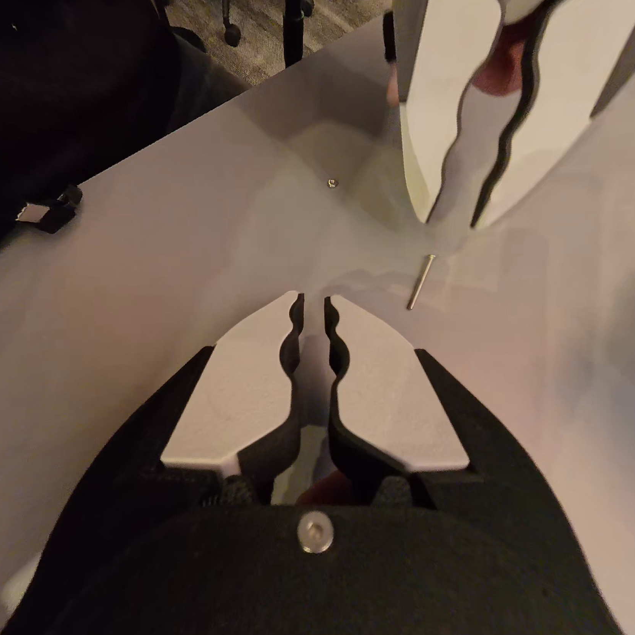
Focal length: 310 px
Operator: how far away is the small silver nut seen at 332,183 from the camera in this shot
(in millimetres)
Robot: It's roughly 192mm from the lens.
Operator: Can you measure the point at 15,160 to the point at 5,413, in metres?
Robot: Best guess: 0.119m.
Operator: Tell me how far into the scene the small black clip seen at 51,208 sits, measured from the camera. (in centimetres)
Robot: Looks like 15.1cm.
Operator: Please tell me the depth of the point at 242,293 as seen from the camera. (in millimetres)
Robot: Estimated at 166mm.
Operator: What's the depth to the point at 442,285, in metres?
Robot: 0.177m or so.
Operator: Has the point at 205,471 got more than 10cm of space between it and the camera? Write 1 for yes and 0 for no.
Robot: 0
